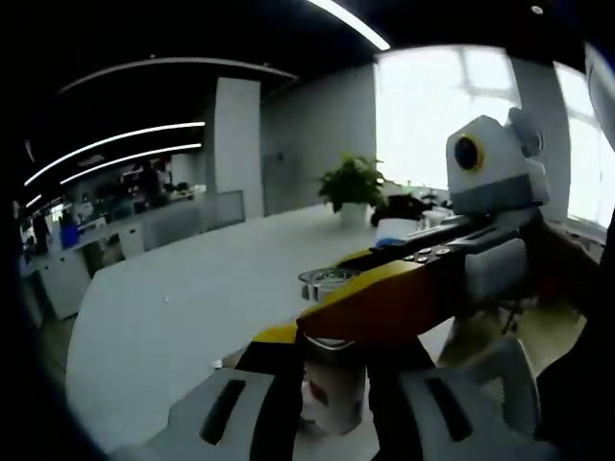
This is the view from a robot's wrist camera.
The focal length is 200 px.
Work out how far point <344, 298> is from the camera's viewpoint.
About 0.2 ft
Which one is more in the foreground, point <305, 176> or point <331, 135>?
Point <331, 135>
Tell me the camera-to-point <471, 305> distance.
About 0.2 ft
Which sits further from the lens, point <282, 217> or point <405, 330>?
Point <282, 217>
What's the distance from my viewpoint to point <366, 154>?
About 7.4 ft
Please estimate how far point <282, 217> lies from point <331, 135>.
About 5.7 ft
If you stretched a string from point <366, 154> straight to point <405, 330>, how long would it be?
About 8.1 ft
